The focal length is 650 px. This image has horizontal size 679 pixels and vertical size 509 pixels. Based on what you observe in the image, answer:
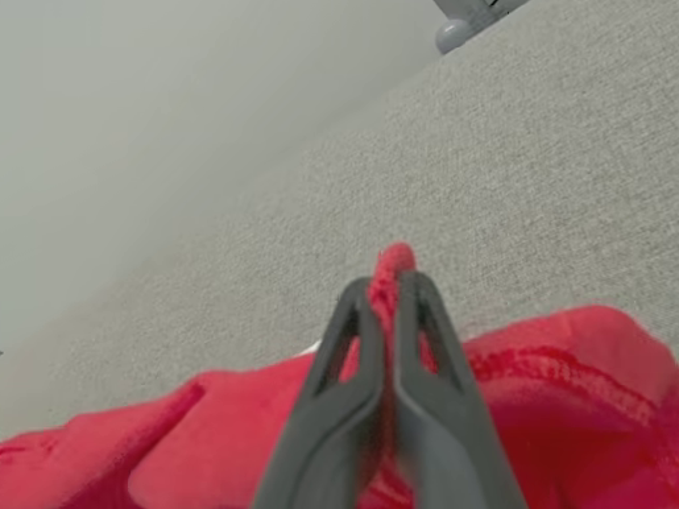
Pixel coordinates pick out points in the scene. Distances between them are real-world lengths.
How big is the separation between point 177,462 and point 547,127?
0.17 metres

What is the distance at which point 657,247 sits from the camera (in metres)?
0.18

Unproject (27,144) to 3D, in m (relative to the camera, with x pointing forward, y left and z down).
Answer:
(0.789, 0.373, -0.132)

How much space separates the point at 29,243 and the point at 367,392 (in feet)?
3.14

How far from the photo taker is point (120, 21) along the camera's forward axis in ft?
2.15

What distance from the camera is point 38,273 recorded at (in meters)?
0.98

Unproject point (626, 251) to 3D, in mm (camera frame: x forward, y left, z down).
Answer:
(185, -83, -1)

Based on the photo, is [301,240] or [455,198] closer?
[455,198]

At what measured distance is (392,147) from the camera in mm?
311

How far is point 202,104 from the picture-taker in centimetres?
72.4

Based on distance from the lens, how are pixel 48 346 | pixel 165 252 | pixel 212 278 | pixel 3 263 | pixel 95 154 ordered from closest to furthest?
pixel 212 278
pixel 165 252
pixel 48 346
pixel 95 154
pixel 3 263

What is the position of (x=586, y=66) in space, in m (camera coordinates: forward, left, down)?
(0.248, -0.096, -0.074)

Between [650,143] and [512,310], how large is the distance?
0.231 ft

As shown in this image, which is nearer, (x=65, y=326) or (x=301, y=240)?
(x=301, y=240)

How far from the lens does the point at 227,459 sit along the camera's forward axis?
13.9 cm

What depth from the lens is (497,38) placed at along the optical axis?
31.6 cm

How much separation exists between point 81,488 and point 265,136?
23.00 inches

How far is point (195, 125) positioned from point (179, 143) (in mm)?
37

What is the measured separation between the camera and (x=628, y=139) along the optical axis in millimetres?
209

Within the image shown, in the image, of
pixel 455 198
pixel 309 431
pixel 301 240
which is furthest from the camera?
pixel 301 240

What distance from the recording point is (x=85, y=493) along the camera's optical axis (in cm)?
20.5

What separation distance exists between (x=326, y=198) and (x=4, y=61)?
546 millimetres
